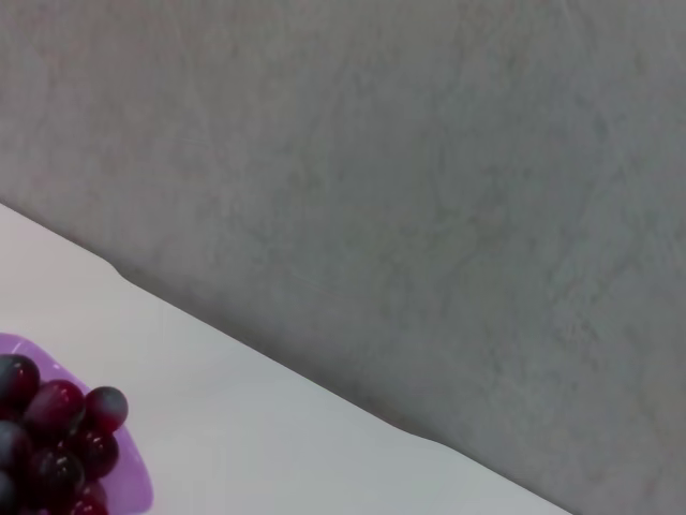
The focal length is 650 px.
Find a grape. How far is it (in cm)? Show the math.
Location: (105, 402)
Endpoints: (107, 386), (107, 431)
Size in the image = 431 - 386 = 45 px
True size ≈ 1.7 cm
Depth = focal length * true size / size in the image = 650 * 1.7 / 45 = 24.6 cm
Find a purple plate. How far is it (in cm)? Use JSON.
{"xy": [127, 485], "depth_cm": 26.0}
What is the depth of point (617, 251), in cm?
53.7
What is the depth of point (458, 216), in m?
0.58
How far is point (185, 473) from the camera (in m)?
0.39
